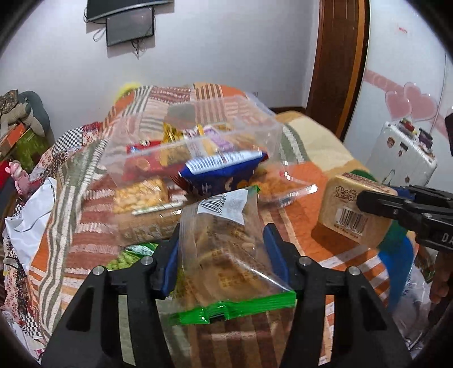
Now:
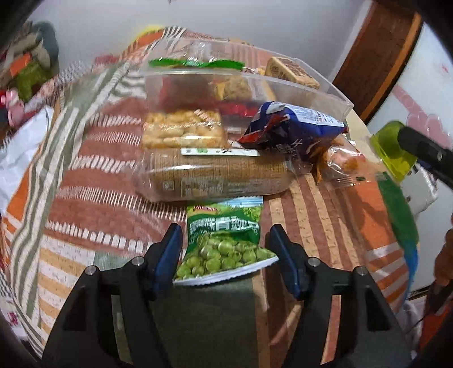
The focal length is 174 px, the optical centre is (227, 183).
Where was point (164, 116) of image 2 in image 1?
[125, 191]
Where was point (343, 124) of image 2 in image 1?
[262, 154]
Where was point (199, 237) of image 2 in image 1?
hidden
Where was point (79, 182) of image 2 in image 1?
[82, 241]
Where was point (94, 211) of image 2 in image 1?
[92, 258]
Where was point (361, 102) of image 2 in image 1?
[339, 101]
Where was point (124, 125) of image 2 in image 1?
[107, 197]
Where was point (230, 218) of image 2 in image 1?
hidden
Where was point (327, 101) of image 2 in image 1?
[248, 135]
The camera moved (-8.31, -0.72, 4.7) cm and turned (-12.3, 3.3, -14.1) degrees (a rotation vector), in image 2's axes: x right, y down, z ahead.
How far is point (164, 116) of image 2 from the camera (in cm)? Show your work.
Match in image 1: (125, 191)
Lens distortion: too large to triangulate
Depth by eye ~ 14.4 cm
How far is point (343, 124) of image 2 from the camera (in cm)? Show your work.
Match in image 1: (262, 154)
Lens distortion: too large to triangulate
Depth by eye ~ 14.5 cm
